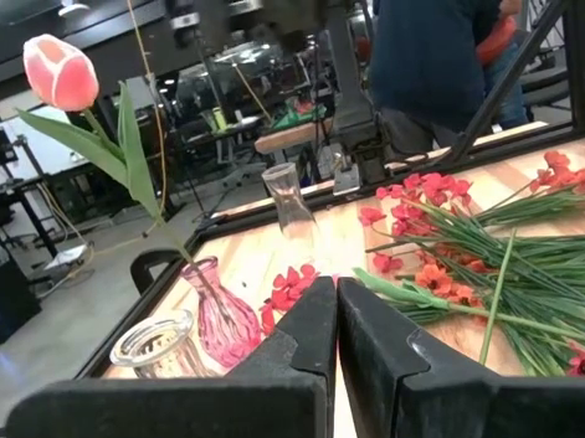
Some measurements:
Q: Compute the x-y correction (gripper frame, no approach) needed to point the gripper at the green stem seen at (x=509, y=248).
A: right 7.4 in, then down 3.6 in
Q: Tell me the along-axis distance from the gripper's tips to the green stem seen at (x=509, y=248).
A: around 9.8 in
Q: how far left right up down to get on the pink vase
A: left 3.1 in, then down 6.3 in
